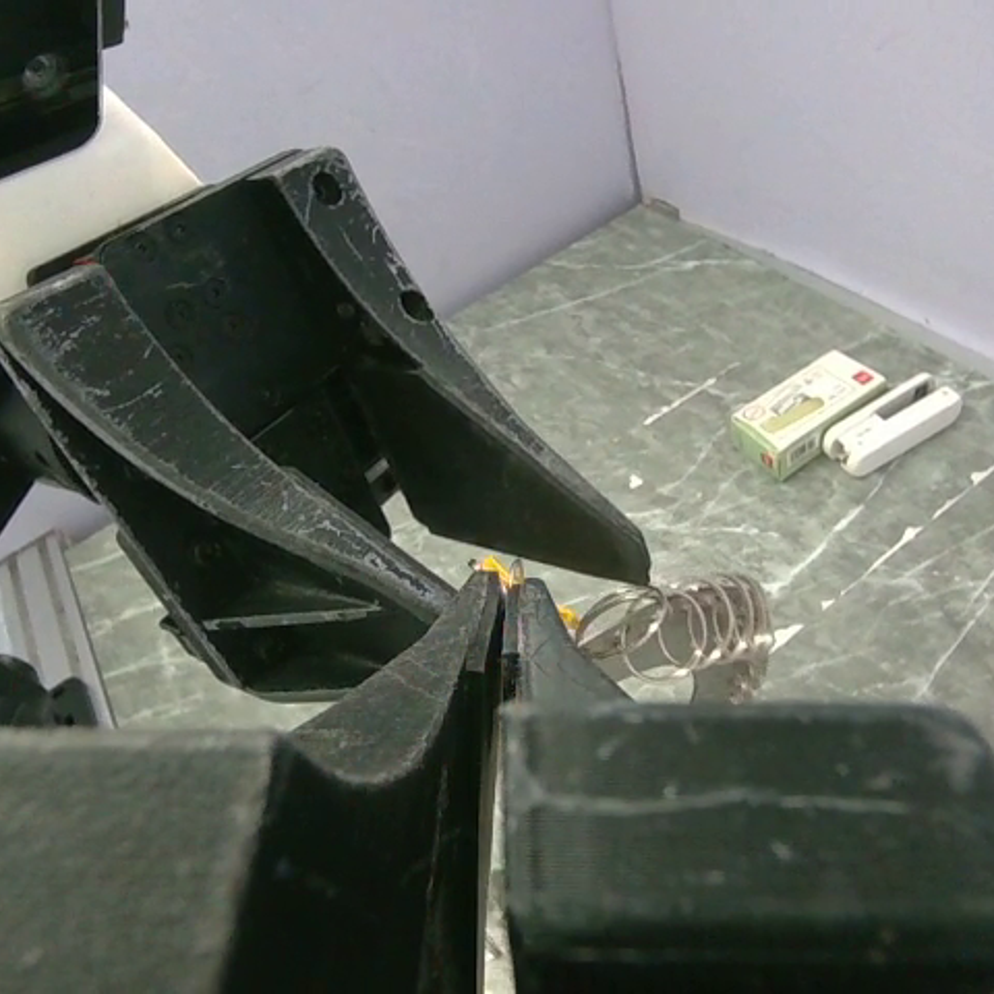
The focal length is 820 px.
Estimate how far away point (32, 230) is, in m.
0.164
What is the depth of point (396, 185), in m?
0.786
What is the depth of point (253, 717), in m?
0.597
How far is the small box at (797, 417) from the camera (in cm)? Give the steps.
Actual size: about 11.7 cm
Edge pixels: (749, 453), (867, 367)
Size in the image = sqrt((867 - 749)^2 + (453 - 367)^2) = 146 px
Distance from the camera = focal length * actual size / size in the image = 820 * 11.7 / 146 = 65.7 cm
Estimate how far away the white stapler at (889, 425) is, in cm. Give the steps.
Actual size: about 10.4 cm
Edge pixels: (834, 459), (949, 390)
Size in the image = sqrt((949 - 834)^2 + (459 - 390)^2) = 134 px
Distance from the camera = focal length * actual size / size in the image = 820 * 10.4 / 134 = 63.6 cm
